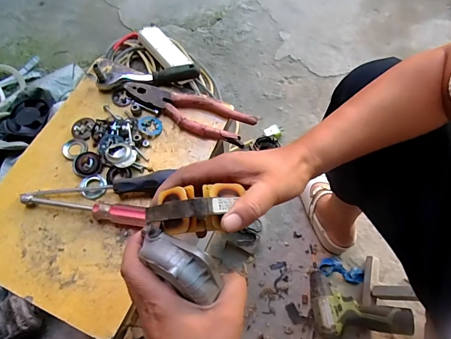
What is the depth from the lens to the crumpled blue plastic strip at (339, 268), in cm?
80.8
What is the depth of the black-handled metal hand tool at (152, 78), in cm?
49.5
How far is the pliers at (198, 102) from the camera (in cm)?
47.3
